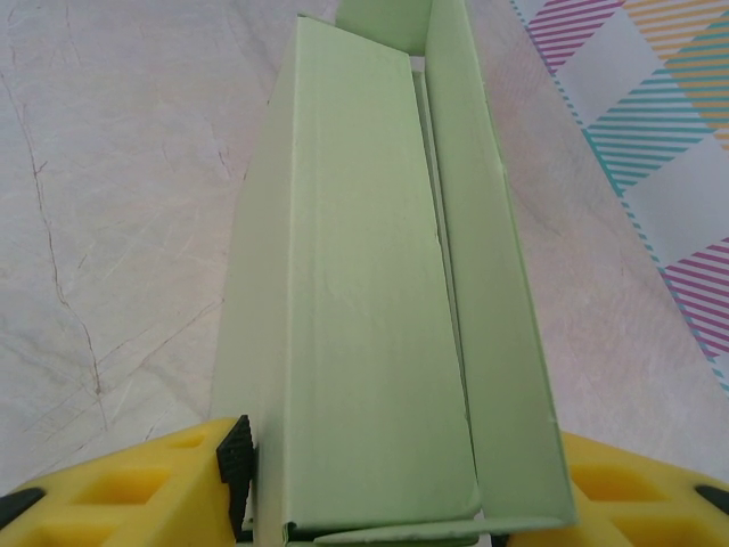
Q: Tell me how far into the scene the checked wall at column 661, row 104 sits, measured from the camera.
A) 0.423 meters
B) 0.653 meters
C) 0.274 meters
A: A
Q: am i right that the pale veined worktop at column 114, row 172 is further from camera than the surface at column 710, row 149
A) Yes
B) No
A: B
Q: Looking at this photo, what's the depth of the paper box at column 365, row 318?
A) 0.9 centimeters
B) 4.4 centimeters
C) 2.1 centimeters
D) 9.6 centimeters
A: D
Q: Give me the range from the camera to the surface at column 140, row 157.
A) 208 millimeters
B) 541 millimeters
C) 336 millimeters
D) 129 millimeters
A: A
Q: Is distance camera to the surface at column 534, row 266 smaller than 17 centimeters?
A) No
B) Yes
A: A
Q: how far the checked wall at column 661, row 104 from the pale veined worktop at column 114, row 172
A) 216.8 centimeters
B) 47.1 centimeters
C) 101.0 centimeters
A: B
